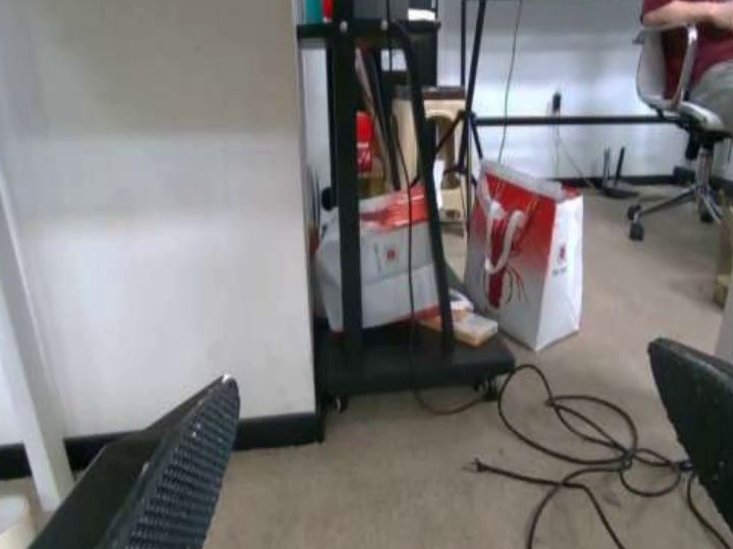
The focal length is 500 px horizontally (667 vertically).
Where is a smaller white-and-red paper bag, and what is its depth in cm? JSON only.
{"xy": [533, 256], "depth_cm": 120.1}
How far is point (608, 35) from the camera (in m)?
2.809
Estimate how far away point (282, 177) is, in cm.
79.2
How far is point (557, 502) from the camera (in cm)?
80.7
